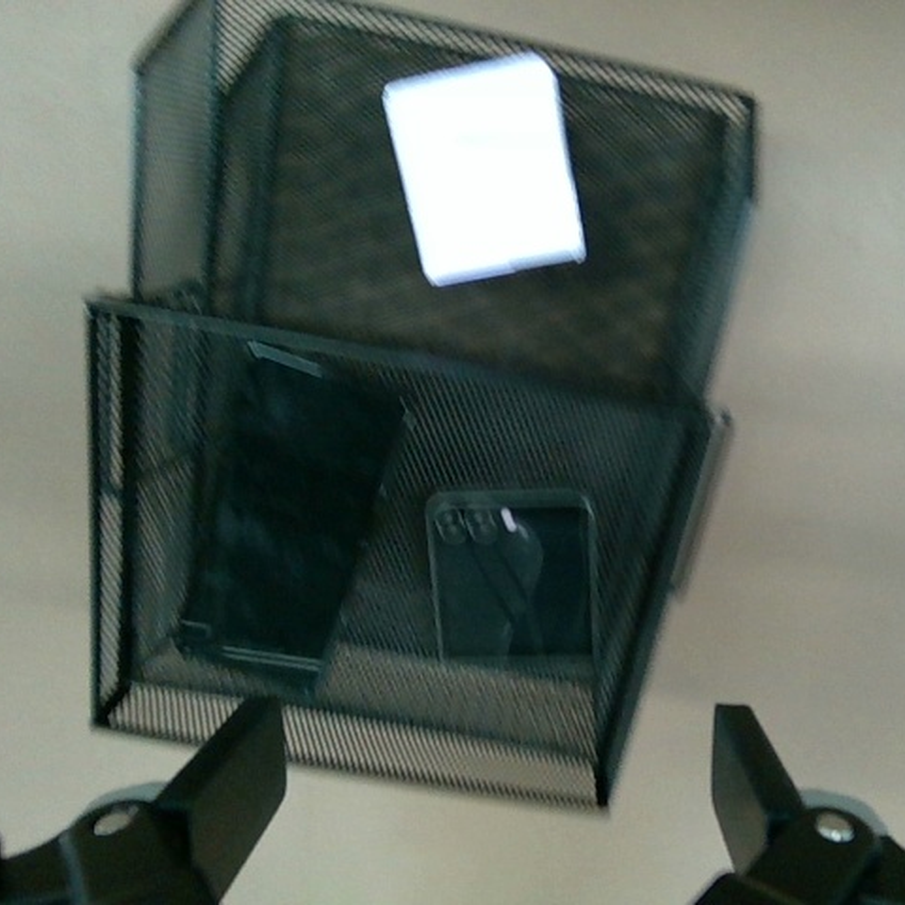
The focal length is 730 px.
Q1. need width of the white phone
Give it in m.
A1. 0.093 m

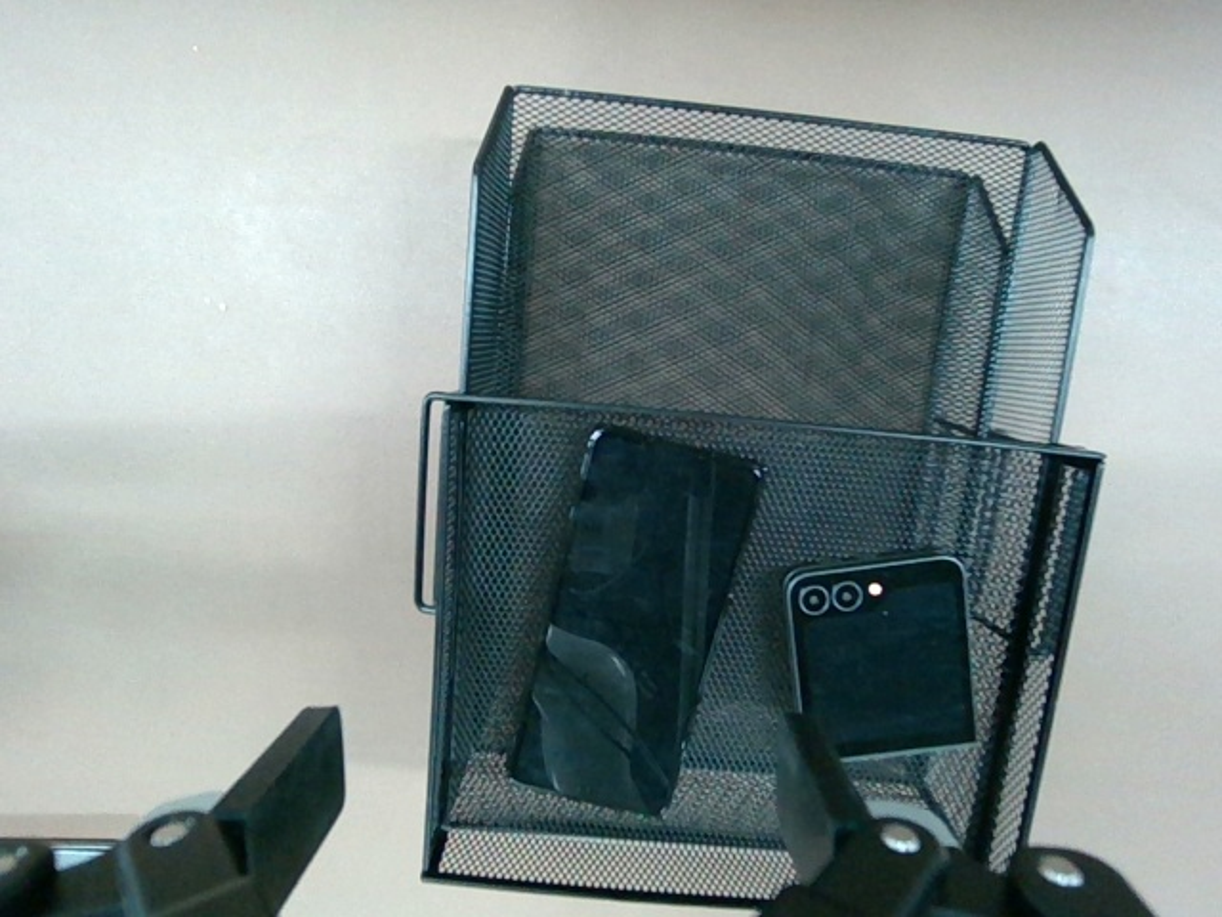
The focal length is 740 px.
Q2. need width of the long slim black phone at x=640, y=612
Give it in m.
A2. 0.069 m

